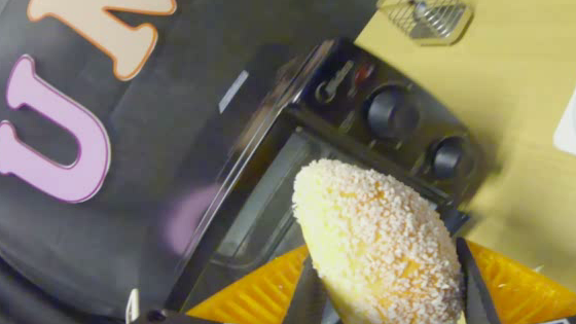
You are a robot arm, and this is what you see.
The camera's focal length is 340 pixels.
<question>So how far away from us is point [435, 157] in this picture?</question>
<answer>approximately 21.0 centimeters</answer>
<question>I'm trying to tell which is farther from the camera, point [518, 34] or point [488, 28].</question>
<answer>point [488, 28]</answer>
<question>Is point [535, 285] less than 4.2 centimeters from the camera? Reply YES or NO.</question>
<answer>NO</answer>
